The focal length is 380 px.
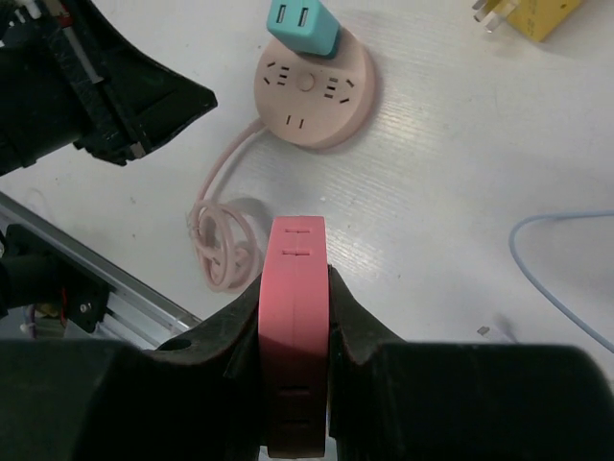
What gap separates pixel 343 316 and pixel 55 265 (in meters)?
0.501

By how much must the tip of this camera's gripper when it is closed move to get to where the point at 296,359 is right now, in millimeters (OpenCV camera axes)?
(3, -5, -110)

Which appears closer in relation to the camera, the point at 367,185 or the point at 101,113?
the point at 101,113

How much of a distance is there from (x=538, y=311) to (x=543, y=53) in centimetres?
18.5

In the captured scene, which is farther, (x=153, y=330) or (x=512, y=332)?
(x=153, y=330)

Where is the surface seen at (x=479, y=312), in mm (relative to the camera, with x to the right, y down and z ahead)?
(128, 65, 292)

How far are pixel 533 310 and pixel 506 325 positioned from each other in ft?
0.074

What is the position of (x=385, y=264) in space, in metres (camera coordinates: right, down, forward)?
(0.060, 0.030, 0.319)

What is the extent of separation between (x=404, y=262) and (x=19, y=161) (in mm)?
267

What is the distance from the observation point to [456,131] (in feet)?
0.948

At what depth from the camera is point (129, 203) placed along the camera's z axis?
0.436 meters

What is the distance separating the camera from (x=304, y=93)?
12.06 inches

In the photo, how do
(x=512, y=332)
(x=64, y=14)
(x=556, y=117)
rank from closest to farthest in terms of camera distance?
(x=64, y=14) < (x=556, y=117) < (x=512, y=332)

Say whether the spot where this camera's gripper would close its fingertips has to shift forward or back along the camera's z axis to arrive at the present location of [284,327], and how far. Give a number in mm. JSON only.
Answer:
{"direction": "back", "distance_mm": 59}

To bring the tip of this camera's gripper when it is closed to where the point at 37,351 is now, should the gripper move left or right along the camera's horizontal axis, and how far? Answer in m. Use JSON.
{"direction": "left", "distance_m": 0.020}

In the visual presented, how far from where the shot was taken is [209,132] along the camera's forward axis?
0.382 m

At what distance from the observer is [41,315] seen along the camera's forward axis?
0.500 metres

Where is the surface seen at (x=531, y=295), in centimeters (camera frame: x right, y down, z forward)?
(16.1, 4.9, 27.6)

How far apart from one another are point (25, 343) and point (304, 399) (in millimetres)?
31

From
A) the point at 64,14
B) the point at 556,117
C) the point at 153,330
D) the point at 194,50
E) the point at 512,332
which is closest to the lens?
the point at 64,14

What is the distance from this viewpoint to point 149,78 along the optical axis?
24.5 cm

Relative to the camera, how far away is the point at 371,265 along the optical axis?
0.324 m

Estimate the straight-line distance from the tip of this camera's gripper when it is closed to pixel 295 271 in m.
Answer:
0.049

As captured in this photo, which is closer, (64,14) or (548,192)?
(64,14)

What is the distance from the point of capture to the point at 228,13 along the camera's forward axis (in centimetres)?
36.3

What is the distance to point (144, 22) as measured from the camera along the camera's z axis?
407 millimetres

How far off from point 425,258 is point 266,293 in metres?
0.235
